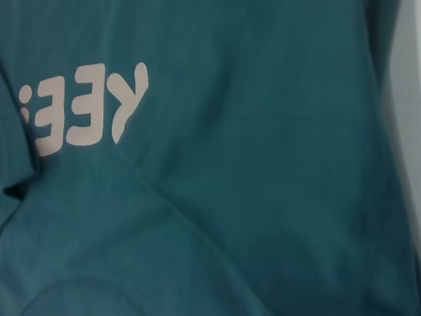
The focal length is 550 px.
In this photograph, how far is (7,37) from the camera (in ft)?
1.449

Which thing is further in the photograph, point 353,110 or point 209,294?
point 209,294

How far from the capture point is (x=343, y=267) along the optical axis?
0.783 feet

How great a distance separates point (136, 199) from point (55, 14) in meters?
0.163

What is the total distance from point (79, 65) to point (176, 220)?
140mm

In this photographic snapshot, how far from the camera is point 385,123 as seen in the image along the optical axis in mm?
239

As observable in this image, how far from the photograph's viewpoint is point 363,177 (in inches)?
9.22

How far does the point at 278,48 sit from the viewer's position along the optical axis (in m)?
0.278

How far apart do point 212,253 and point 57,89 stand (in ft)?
0.585

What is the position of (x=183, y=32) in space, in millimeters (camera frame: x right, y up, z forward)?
(-16, 73, 322)

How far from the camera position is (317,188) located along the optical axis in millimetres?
253

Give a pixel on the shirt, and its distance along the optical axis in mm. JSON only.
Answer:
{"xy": [252, 161], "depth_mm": 279}

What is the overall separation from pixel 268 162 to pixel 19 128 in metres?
0.215

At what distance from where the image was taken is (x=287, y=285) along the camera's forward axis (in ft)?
0.842

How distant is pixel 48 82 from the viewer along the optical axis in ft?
1.315

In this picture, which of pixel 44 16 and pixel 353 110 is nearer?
pixel 353 110

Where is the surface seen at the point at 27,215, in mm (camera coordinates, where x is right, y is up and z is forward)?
(-127, -40, 395)

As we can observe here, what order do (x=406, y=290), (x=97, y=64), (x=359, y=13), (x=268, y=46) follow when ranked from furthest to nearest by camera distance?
(x=97, y=64), (x=268, y=46), (x=359, y=13), (x=406, y=290)
